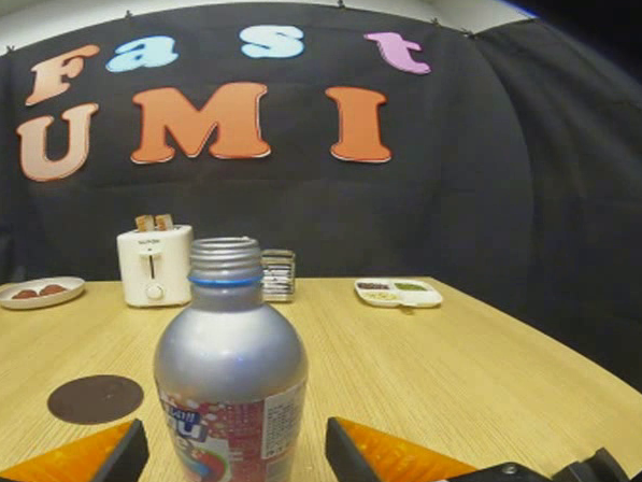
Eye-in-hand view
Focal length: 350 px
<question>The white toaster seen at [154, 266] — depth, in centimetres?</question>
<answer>The camera is separated from the white toaster seen at [154, 266] by 58.8 cm.</answer>
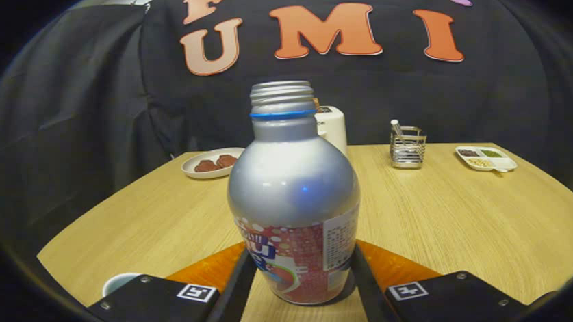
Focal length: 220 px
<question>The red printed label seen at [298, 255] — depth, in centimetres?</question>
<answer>The camera is separated from the red printed label seen at [298, 255] by 10.2 cm.</answer>
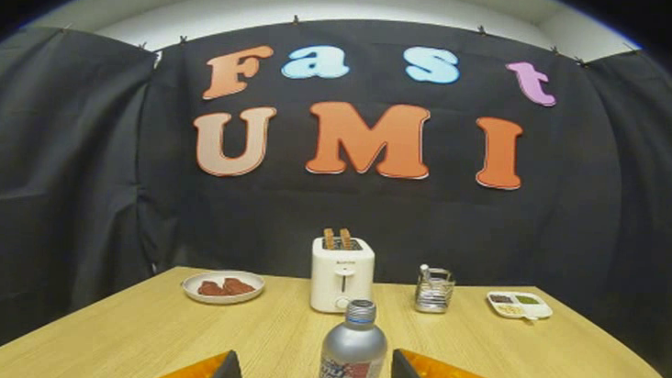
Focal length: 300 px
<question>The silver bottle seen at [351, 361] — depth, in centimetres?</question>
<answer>The camera is separated from the silver bottle seen at [351, 361] by 25.9 cm.</answer>
